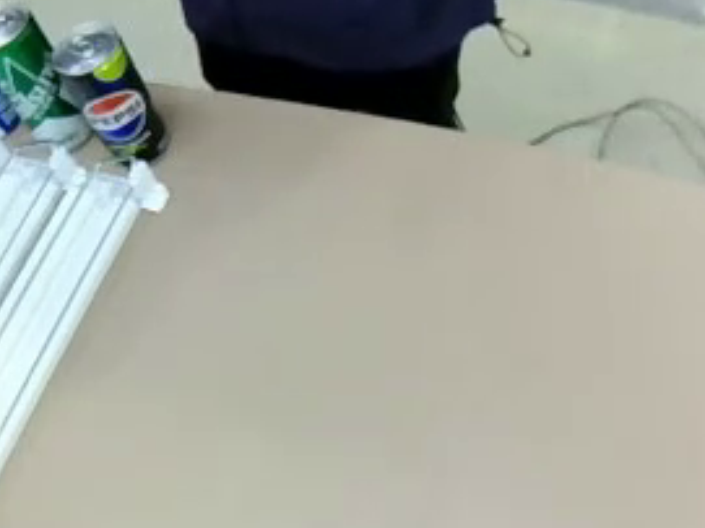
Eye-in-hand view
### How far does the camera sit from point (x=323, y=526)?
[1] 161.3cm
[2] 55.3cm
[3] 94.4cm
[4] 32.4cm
2

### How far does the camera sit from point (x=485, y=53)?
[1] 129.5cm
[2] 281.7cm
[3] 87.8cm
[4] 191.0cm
4

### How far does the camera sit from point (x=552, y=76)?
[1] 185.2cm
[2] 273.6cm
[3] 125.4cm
1

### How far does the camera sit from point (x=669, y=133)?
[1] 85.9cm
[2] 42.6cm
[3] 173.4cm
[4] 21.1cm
3

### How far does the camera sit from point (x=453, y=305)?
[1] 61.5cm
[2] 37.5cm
1

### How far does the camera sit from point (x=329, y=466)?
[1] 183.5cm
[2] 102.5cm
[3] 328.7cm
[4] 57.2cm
4

